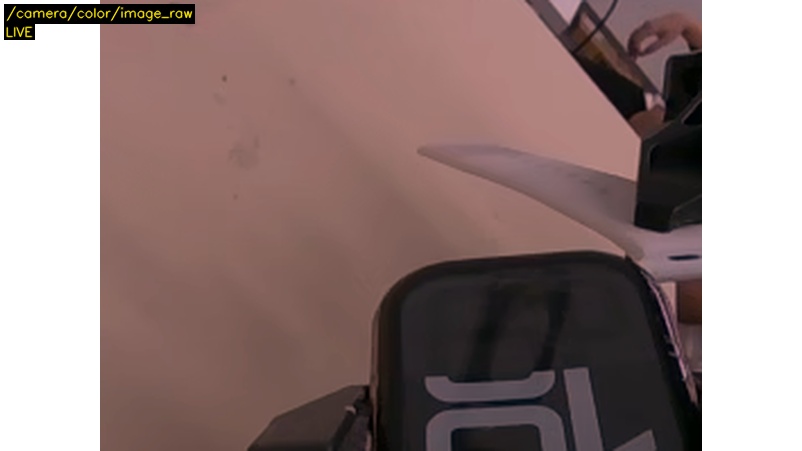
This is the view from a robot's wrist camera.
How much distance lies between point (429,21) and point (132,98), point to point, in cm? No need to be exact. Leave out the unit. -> 24
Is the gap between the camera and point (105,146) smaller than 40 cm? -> yes
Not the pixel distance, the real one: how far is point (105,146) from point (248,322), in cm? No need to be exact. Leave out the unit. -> 5
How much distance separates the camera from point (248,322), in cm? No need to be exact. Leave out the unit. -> 21
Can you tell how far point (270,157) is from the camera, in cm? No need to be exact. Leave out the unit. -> 27
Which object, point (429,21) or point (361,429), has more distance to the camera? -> point (429,21)
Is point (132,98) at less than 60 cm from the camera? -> yes
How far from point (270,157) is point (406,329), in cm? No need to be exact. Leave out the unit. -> 17
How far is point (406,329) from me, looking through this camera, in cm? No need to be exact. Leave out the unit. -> 10
